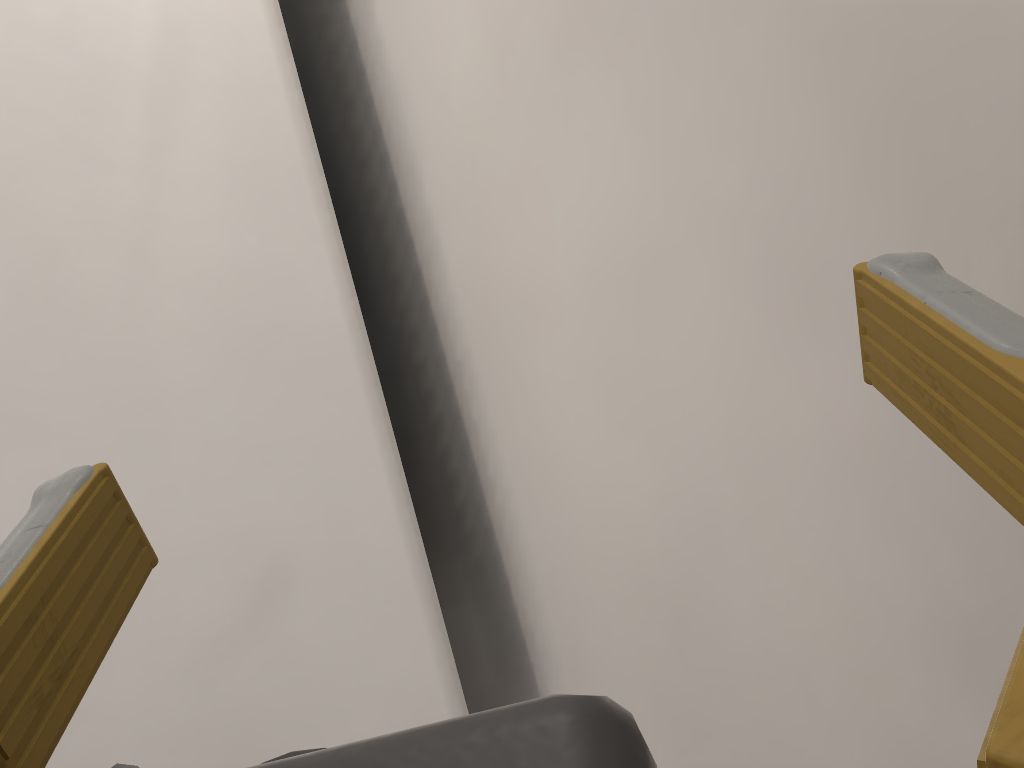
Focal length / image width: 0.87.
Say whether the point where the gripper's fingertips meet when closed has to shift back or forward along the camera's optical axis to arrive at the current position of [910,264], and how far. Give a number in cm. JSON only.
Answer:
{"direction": "back", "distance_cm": 2.0}

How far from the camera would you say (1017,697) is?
0.075m

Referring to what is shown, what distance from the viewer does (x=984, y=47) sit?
0.189 meters

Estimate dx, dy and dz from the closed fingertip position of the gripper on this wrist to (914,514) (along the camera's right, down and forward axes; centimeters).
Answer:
(10.7, 2.7, 5.4)

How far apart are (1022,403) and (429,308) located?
0.371 meters

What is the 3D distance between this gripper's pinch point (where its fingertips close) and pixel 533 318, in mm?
206

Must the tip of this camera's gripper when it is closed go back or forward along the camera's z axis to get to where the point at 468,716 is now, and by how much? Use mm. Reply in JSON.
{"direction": "back", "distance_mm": 136}

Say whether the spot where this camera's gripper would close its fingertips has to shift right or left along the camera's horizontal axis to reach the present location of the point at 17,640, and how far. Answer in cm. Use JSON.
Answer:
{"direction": "left", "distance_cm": 7.0}

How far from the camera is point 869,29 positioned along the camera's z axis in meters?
0.213

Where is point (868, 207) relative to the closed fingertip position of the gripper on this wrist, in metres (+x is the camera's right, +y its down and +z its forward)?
(0.093, -0.050, 0.049)

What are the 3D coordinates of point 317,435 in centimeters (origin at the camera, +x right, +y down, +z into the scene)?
(-8.8, 2.3, 40.3)

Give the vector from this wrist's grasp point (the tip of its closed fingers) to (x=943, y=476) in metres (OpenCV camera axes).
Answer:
(0.110, 0.016, 0.044)

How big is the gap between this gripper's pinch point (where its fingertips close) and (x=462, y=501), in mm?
309

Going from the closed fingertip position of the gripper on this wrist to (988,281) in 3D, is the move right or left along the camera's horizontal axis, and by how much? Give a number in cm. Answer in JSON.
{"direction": "right", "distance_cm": 11.1}

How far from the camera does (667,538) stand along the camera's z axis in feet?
1.051

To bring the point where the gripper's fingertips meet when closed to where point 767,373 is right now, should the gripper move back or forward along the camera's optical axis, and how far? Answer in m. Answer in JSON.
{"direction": "forward", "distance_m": 0.090}

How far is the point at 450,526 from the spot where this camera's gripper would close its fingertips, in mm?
333

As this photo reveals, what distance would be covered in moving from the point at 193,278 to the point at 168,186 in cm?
4.5

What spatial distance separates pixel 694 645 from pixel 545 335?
0.442ft

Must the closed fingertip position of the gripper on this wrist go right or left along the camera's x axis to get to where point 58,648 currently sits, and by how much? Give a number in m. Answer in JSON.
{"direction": "left", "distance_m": 0.068}
